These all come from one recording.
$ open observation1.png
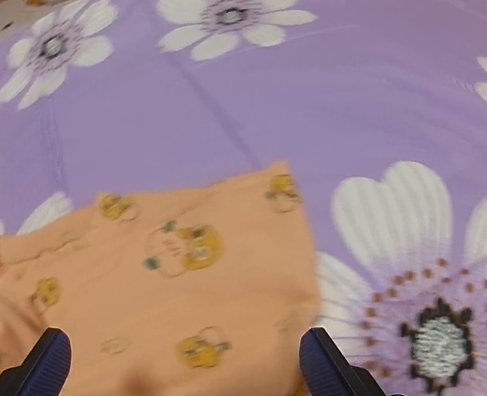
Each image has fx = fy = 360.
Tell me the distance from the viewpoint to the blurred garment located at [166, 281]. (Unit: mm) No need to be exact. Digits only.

202

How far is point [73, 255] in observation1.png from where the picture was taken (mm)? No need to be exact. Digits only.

225

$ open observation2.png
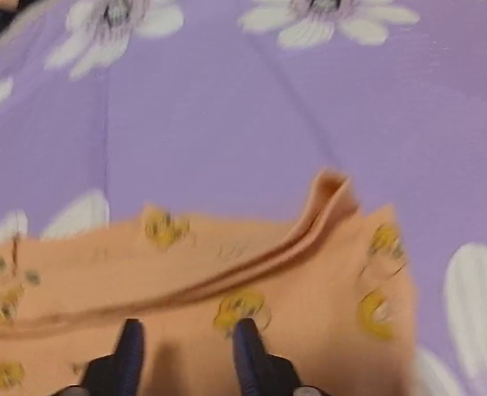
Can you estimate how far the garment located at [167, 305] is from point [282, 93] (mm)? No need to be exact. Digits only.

196

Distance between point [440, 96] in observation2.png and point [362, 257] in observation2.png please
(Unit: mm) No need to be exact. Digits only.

188

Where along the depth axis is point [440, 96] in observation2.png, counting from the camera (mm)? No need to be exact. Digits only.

252

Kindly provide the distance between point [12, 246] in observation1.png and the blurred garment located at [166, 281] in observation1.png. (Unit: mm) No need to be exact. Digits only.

147

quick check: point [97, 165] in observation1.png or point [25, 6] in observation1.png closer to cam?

point [97, 165] in observation1.png

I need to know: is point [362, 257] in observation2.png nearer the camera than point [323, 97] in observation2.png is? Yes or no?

Yes

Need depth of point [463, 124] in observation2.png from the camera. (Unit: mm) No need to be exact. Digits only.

227

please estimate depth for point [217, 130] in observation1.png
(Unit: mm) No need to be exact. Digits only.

303

